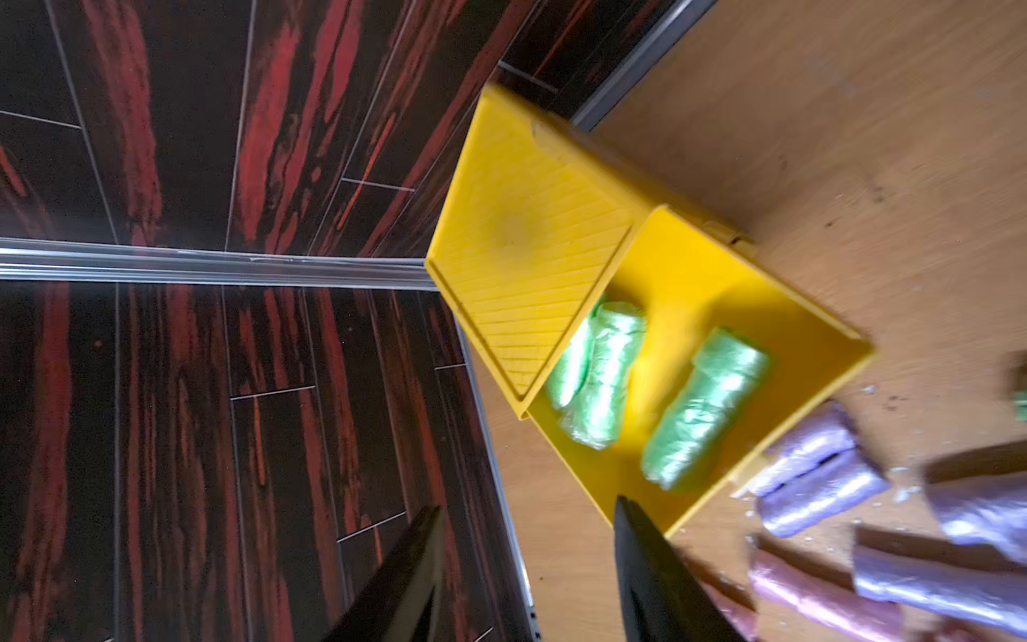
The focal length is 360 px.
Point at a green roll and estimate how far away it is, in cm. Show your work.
Location: (729, 362)
Edges: (651, 481), (746, 341)
Size in the image = √((746 - 651)² + (481 - 341)²) = 169 px
Real size ≈ 10.9 cm
Depth = focal length × real size / size in the image = 360 × 10.9 / 169 = 23.2 cm
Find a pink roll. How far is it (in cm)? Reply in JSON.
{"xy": [868, 620], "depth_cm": 28.9}
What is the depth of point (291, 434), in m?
0.547
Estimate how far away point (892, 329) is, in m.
0.295
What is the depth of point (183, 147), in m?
0.370
